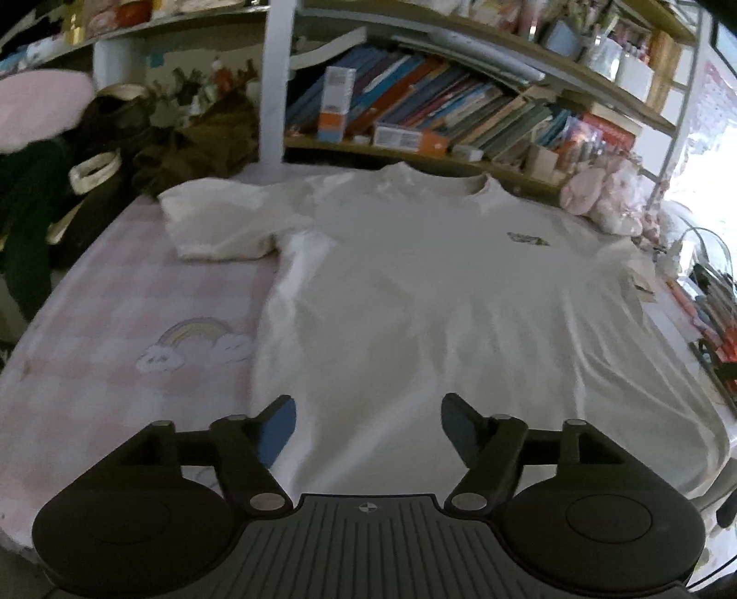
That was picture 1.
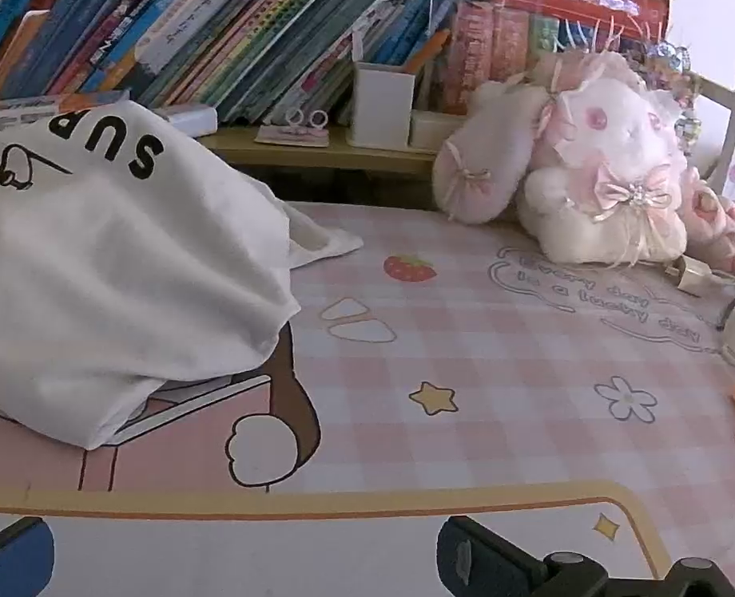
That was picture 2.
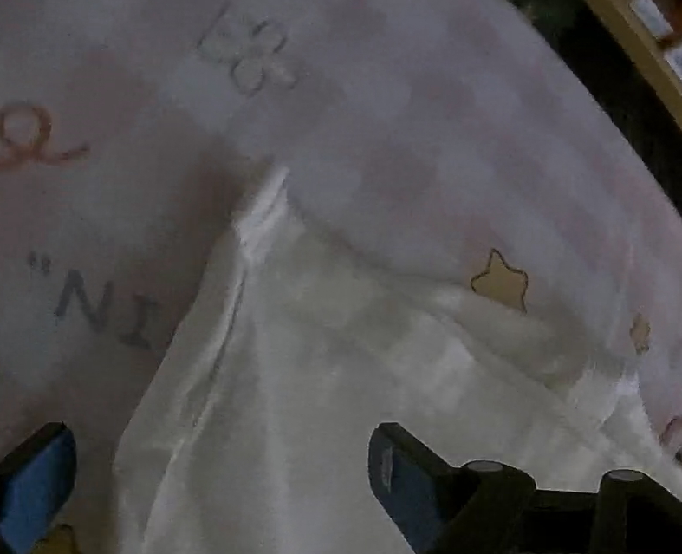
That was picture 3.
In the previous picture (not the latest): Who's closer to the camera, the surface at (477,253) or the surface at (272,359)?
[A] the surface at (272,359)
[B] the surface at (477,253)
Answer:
[A]
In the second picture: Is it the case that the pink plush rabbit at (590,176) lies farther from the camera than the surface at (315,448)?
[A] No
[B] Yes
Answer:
[B]
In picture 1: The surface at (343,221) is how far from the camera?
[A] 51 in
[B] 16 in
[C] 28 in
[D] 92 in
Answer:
[B]
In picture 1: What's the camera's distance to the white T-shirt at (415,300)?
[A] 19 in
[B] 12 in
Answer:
[B]
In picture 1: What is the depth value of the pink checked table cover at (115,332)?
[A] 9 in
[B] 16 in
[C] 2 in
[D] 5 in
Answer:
[A]
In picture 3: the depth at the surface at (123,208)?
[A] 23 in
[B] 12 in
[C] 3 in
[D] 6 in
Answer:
[D]
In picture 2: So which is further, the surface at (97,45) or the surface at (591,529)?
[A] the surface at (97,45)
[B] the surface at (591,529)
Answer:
[A]
